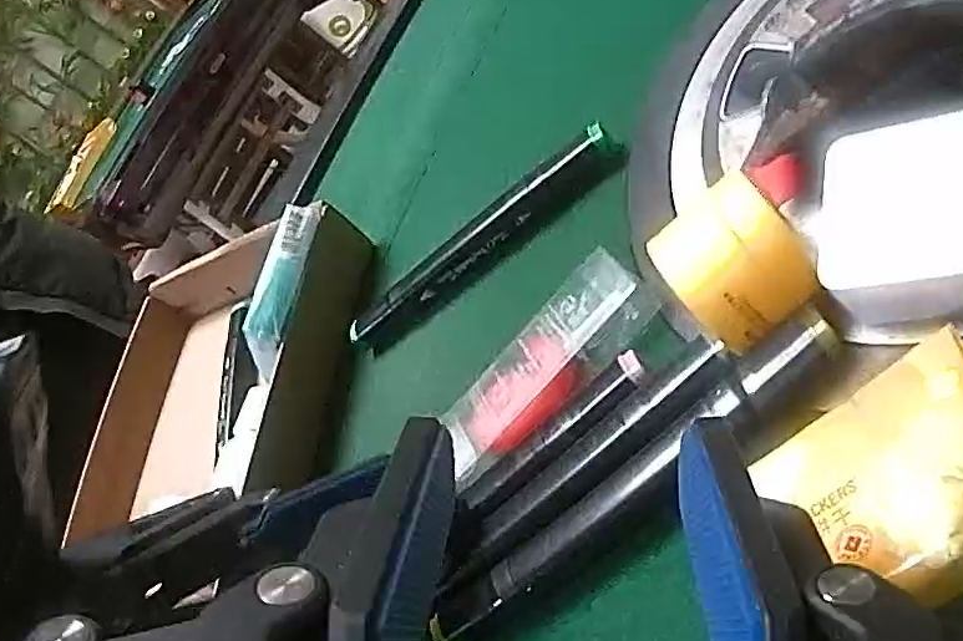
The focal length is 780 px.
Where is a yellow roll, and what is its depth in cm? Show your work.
Pixel: (728, 257)
Opposite edges: (688, 206), (783, 321)
Apparent size = sqrt((783 - 688)^2 + (321 - 206)^2) = 149 px
True size ≈ 3.7 cm
Distance = focal length * true size / apparent size = 780 * 3.7 / 149 = 19.4 cm
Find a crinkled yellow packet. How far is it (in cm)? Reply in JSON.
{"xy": [928, 476], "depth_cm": 12.8}
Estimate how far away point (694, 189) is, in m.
0.248
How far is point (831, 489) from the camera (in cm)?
14.2
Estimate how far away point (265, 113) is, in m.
1.938
